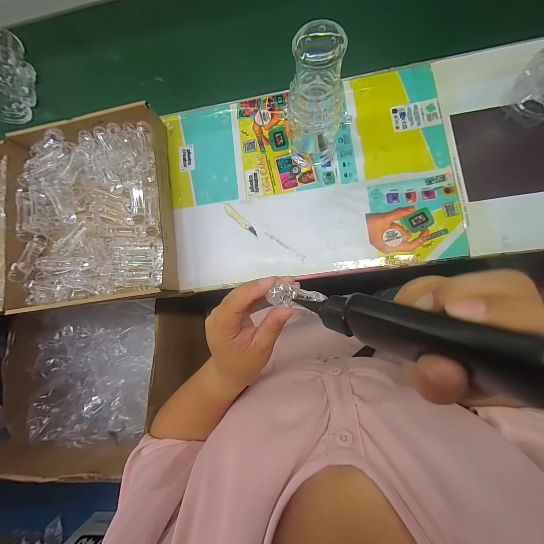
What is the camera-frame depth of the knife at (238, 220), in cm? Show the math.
Edge pixels: (223, 204), (257, 237)
Actual size across the line of sight ≈ 8.1 cm
Size in pixels = sqrt((257 - 223)^2 + (237 - 204)^2) = 47 px
Focal length ≈ 240 px
Depth = focal length * actual size / size in pixels = 240 * 8.1 / 47 = 41.4 cm
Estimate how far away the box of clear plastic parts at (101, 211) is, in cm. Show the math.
Edge pixels: (89, 113), (89, 302)
Actual size across the line of sight ≈ 32.8 cm
Size in pixels = 302 - 113 = 189 px
Depth = focal length * actual size / size in pixels = 240 * 32.8 / 189 = 41.7 cm
